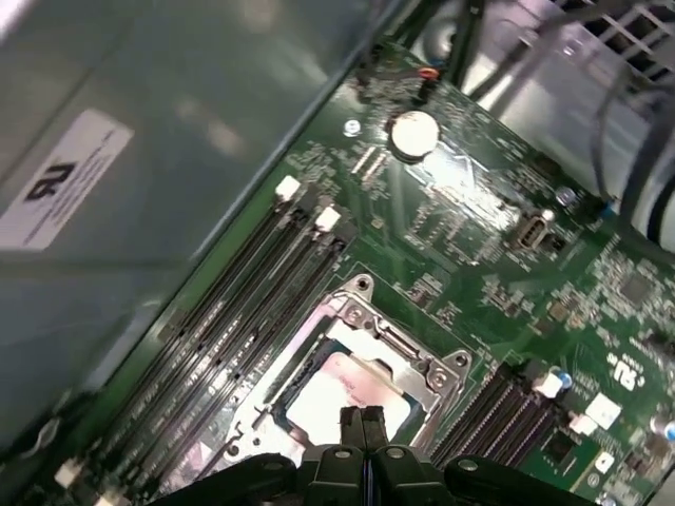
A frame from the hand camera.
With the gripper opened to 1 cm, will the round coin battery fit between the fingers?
no
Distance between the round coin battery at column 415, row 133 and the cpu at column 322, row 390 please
12 cm
